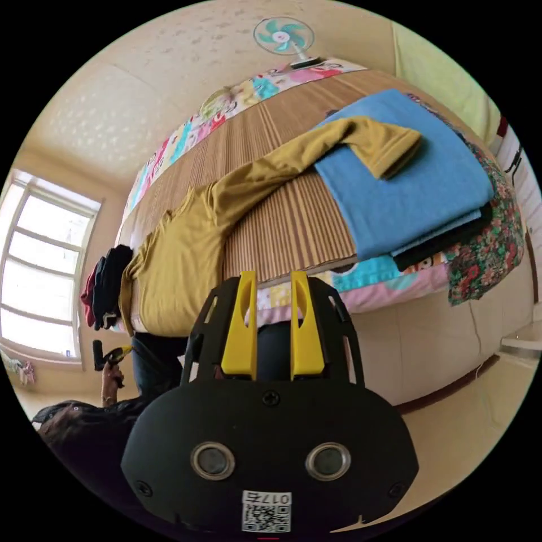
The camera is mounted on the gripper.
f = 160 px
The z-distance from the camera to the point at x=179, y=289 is 464 millimeters.
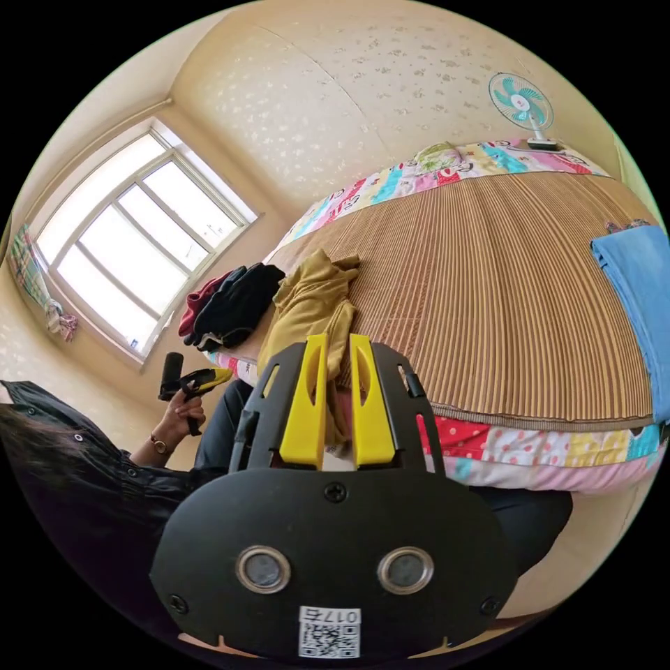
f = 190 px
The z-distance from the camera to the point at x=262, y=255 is 2055 millimeters.
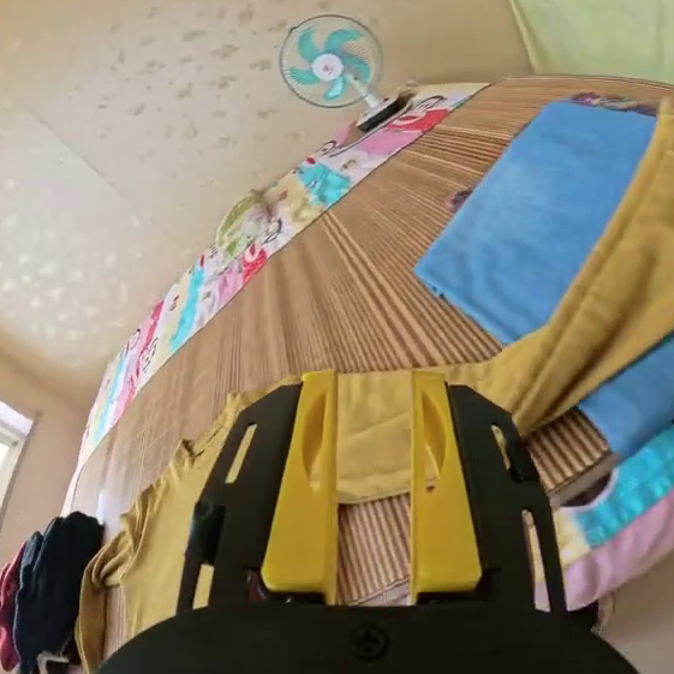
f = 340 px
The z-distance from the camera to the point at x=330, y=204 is 973 millimeters.
